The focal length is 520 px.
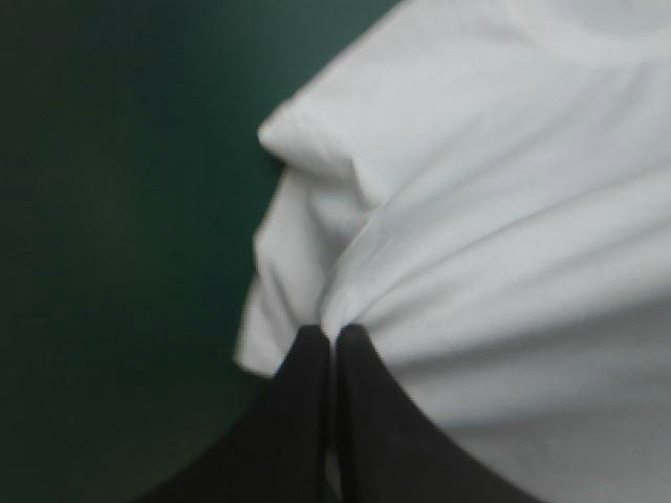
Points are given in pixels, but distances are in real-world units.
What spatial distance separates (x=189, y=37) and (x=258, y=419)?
13.98 inches

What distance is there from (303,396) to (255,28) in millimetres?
334

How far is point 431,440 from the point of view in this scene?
0.07 meters

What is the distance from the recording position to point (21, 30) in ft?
1.33

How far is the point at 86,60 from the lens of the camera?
1.287 ft

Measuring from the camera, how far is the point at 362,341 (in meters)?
0.11

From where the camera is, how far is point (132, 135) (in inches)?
14.19

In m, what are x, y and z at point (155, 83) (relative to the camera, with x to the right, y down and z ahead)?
(-0.126, -0.103, 0.375)

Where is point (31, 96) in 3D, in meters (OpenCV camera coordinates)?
(-0.223, -0.096, 0.391)

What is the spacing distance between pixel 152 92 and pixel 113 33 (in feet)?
0.22

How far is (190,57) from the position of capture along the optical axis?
14.69 inches

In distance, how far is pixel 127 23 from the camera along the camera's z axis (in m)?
0.40

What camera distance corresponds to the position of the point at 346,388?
0.297ft

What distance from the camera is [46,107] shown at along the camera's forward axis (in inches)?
15.21

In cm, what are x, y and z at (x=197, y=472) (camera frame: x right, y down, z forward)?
(-1.7, 3.1, 6.5)
